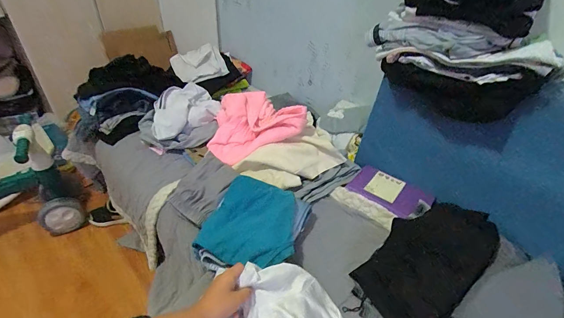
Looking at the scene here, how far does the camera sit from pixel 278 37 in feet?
5.535

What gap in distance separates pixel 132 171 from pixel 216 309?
749 mm

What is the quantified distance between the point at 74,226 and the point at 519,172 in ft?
4.953

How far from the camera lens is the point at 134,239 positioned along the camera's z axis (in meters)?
1.224

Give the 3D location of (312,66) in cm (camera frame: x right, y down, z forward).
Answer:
(11.5, -36.0, 118.2)

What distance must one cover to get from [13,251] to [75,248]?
0.228 m

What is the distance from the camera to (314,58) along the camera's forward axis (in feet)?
3.806

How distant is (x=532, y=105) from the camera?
2.105 feet

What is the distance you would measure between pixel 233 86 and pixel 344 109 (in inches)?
21.47

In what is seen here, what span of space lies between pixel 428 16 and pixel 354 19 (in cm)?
38.4

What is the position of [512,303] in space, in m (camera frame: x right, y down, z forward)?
(0.377, 0.237, 0.521)

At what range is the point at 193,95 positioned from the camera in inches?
43.01

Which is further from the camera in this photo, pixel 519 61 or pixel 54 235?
pixel 54 235

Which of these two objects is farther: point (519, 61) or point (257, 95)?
point (257, 95)

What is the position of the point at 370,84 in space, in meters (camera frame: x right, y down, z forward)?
(0.306, -0.260, 1.080)

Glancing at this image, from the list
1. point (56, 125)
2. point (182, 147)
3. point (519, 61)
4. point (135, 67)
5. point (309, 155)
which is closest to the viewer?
point (519, 61)

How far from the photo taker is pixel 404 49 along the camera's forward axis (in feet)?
2.293

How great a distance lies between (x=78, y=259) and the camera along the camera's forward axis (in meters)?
1.248

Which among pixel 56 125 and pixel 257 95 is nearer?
pixel 257 95

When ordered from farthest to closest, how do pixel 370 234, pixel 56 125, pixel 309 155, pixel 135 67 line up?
pixel 56 125, pixel 135 67, pixel 309 155, pixel 370 234

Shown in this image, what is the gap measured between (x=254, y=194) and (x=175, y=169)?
38.1 cm

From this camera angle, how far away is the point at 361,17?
98.1cm

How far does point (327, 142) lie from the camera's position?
2.886ft
